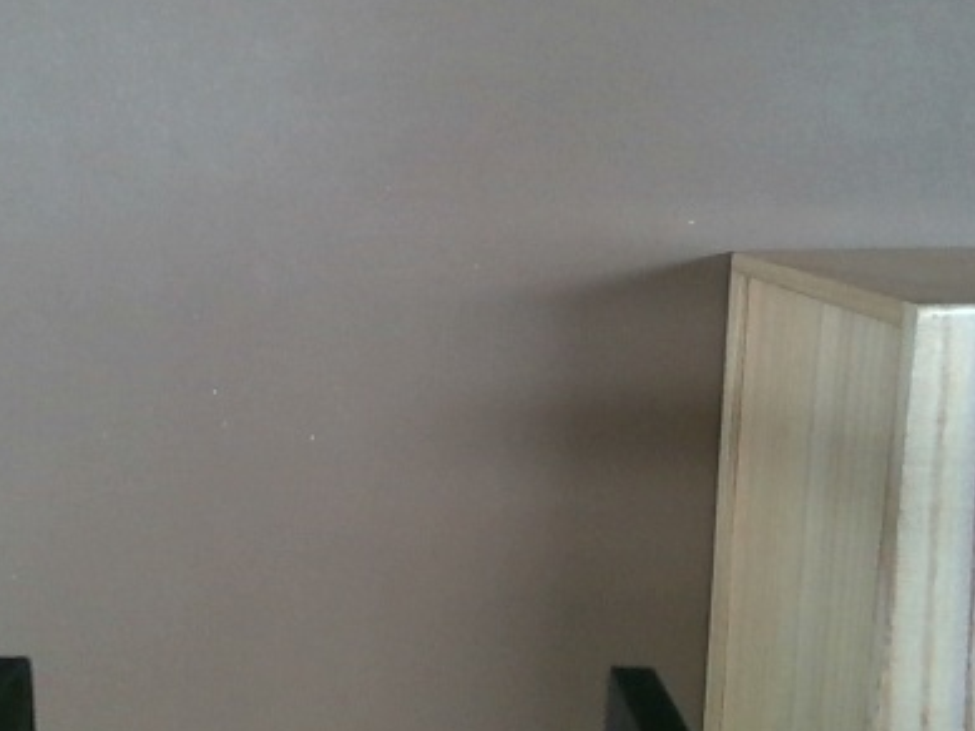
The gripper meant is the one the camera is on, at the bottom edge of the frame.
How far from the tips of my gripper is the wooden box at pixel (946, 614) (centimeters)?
32.3 cm
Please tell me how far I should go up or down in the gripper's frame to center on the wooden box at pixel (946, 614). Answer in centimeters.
6.0 cm down
